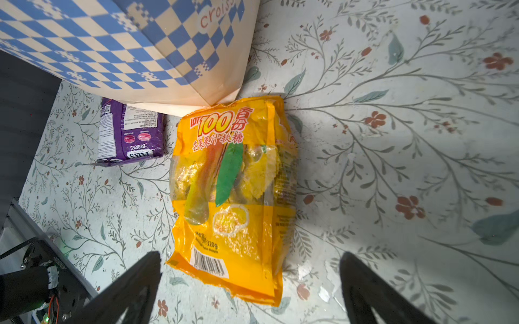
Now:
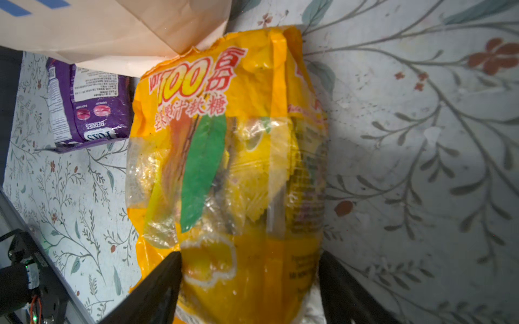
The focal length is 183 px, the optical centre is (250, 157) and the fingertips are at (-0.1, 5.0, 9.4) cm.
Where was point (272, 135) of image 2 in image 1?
[267, 154]
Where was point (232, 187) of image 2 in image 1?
[245, 181]
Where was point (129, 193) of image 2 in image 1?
[172, 191]
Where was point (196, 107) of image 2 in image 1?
[225, 138]
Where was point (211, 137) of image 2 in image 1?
[235, 154]
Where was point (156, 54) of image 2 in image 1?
[197, 105]
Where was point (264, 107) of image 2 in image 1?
[263, 140]
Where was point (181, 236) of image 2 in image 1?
[215, 209]
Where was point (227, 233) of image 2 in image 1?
[243, 204]
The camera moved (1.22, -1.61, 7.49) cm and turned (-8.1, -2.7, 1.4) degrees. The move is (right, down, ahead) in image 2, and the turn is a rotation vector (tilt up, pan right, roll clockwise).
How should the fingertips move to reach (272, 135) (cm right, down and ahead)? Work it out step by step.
Match in image 1: (267, 154)
Lens distortion: small
Corrected for the turn = (267, 154) rotated by (8.1, 2.7, -1.4) degrees = (276, 127)
Parallax in y = 127 − 135 = -8 px, too small to triangulate
Depth ≈ 8.1 cm
Right of the camera = (x − centre x) × depth / focal length = (272 − 250) × 8.1 / 183 = 1.0 cm
Down from the camera = (y − centre y) × depth / focal length = (135 − 157) × 8.1 / 183 = -1.0 cm
Offset = (right, down, depth) − fingertips = (1.0, -1.0, 8.1) − (-0.1, 5.0, 9.4) = (1.1, -6.0, -1.3) cm
If I closed now, would that point be between the fingertips? no
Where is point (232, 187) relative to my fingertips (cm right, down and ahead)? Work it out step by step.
Match in image 1: (245, 181)
Lens distortion: small
Corrected for the turn = (245, 181) rotated by (8.1, 2.7, -1.4) degrees = (254, 155)
Parallax in y = 155 − 187 = -32 px
Pixels from centre = 155 − 157 = -2 px
Depth = (focal length × move down − pixels from centre × move ahead) / parallax = (183 × (-1.61) − (-2) × 7.49) / (-32) = (-294.63 − (-14.98)) / (-32) = -279.65 / (-32) = 8.7 cm
Right of the camera = (x − centre x) × depth / focal length = (232 − 250) × 8.7 / 183 = -0.9 cm
Down from the camera = (y − centre y) × depth / focal length = (187 − 157) × 8.7 / 183 = 1.4 cm
Offset = (right, down, depth) − fingertips = (-0.9, 1.4, 8.7) − (-0.1, 5.0, 9.4) = (-0.8, -3.6, -0.7) cm
If I closed now, would that point be between the fingertips? no
